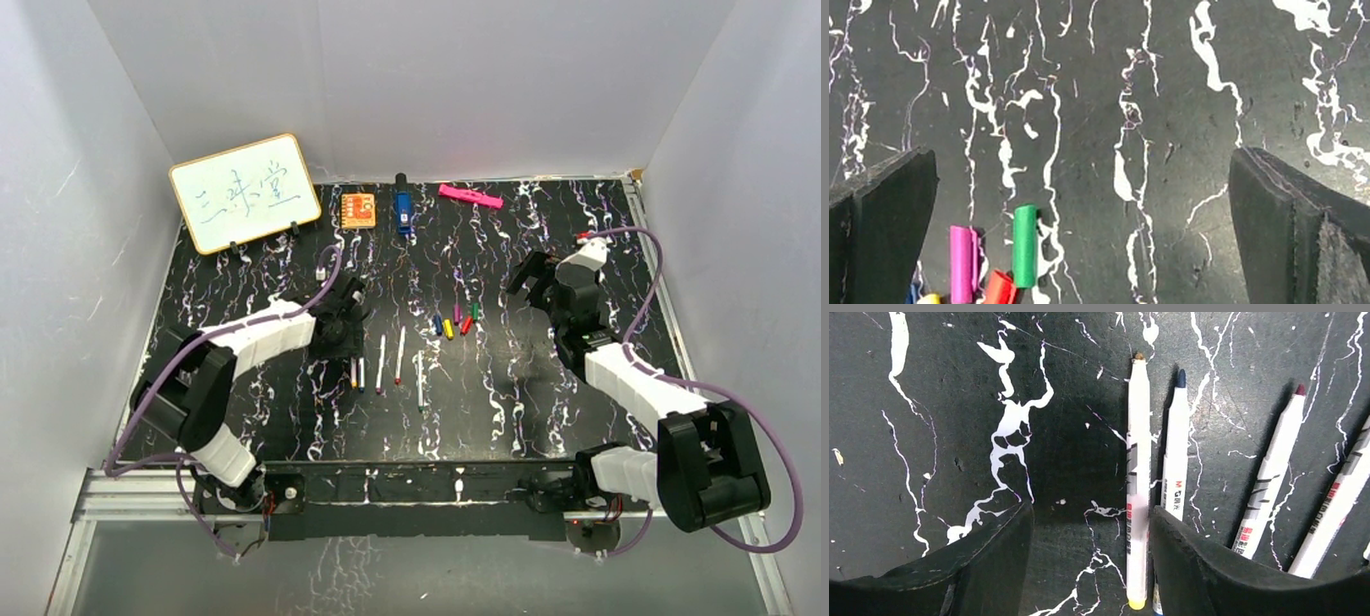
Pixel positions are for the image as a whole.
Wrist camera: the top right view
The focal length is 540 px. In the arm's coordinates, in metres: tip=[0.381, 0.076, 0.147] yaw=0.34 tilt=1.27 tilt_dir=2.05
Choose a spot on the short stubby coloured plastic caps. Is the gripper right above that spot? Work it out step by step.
Short stubby coloured plastic caps: pixel (1025, 245)
Going straight down, the gripper lands at: (1199, 217)
Error right in the picture ≈ -0.091 m
Error up in the picture ≈ -0.010 m
Picture right, in the arm's axes = (cos(yaw), sin(yaw)) = (cos(0.34), sin(0.34)) = (0.943, 0.333)
Picture up, in the arm's axes = (-sin(yaw), cos(yaw)) = (-0.333, 0.943)
Move = error right * picture right + error up * picture up = -0.091 * (0.943, 0.333) + (-0.010) * (-0.333, 0.943) = (-0.082, -0.040) m
Goal = tip + move = (0.381, 0.076) + (-0.082, -0.040) = (0.299, 0.036) m
Length of the move = sqrt((-0.082)^2 + (-0.040)^2) = 0.091 m
Lined up (within 0.02 m)? 0.091 >= 0.02, so no
